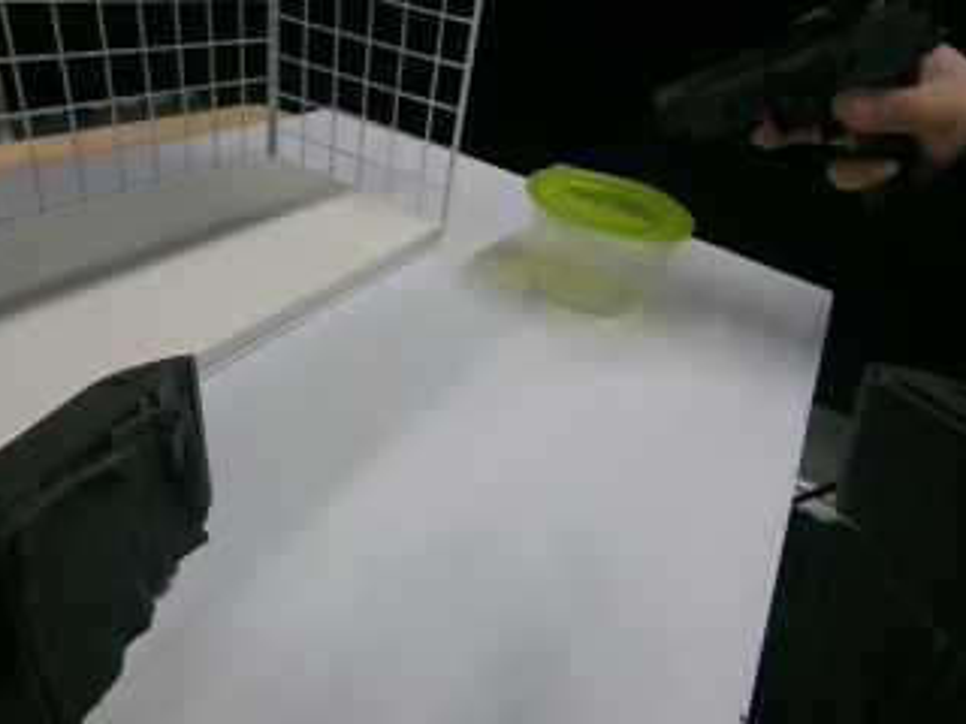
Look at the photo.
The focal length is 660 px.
Prompt: Not the length, the width: how wide is the container near x=611, y=224, in centimeters?
Response: The estimated width of the container near x=611, y=224 is 8.2 centimetres.

Prompt: Give me the range from the camera to the container near x=611, y=224. (Unit: centimeters)
Response: The camera depth at the container near x=611, y=224 is 37.4 centimetres.

